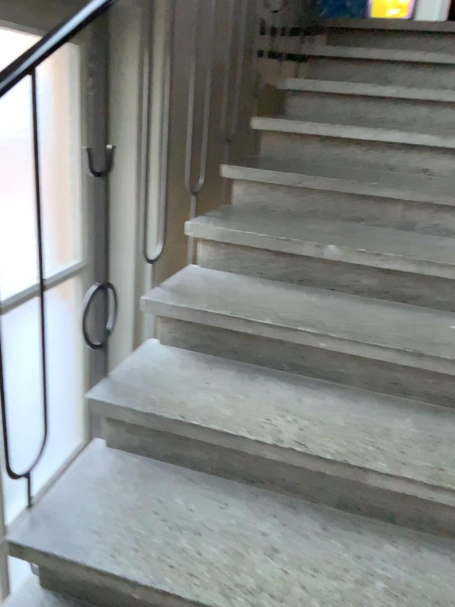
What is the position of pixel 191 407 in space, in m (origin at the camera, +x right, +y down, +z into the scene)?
(-0.09, 0.26, 1.37)

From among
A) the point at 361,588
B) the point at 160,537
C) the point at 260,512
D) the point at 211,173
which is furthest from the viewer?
the point at 211,173

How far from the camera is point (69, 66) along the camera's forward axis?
193 centimetres

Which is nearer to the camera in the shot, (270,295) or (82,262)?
(82,262)

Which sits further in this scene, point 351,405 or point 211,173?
point 211,173

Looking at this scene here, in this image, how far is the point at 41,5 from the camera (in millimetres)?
1623

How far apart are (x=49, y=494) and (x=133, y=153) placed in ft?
4.46

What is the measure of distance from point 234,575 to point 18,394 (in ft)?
3.21

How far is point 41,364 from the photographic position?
6.34 feet

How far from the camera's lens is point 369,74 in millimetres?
2530

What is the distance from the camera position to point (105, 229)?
221 centimetres

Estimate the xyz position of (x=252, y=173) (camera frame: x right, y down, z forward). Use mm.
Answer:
(96, -495, 2048)

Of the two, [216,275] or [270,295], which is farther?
[216,275]

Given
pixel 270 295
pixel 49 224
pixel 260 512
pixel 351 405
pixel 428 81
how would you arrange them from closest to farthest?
pixel 260 512 → pixel 351 405 → pixel 270 295 → pixel 49 224 → pixel 428 81

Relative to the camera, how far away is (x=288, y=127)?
2.27 metres

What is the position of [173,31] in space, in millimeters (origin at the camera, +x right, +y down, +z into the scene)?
(-219, -1108, 2171)

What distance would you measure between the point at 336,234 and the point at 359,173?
17.8 inches

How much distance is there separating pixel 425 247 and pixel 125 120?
1232 millimetres

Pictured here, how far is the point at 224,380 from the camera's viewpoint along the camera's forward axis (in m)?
1.50

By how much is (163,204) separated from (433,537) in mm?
1719

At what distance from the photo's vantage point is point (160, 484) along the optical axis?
1.34 meters

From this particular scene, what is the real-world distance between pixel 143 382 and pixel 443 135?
1611 millimetres

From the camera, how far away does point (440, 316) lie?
1.59 meters
